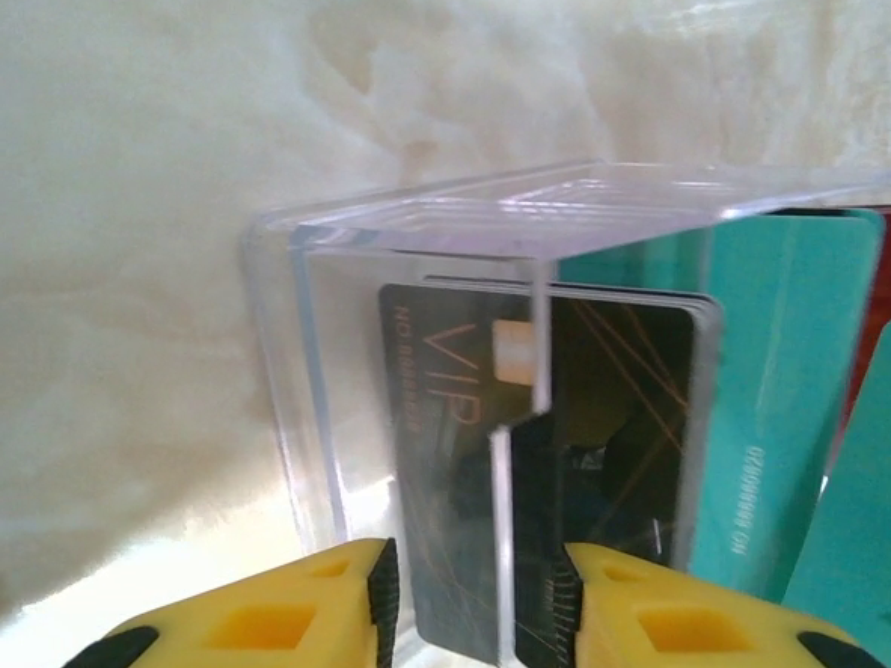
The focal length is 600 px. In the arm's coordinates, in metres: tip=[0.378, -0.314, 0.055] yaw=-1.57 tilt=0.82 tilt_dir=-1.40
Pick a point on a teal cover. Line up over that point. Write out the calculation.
Teal cover: pixel (879, 570)
Where the gripper would land: (338, 481)
Offset right in the image: about 0.060 m
Offset up in the image: about -0.009 m
Image right, in the arm's axes = (cos(yaw), sin(yaw)) = (cos(-1.57), sin(-1.57)) = (0.001, -1.000)
Image up, in the arm's axes = (-sin(yaw), cos(yaw)) = (1.000, 0.001)
Move = offset right * image right + offset up * image up = 0.060 * (0.001, -1.000) + (-0.009) * (1.000, 0.001) = (-0.009, -0.060) m
New position = tip + move = (0.378, -0.314) + (-0.009, -0.060) = (0.369, -0.374) m
Distance to move = sqrt((-0.009)^2 + (-0.060)^2) = 0.061 m
Lined up before the move (within 0.02 m)? 0.061 >= 0.02, so no
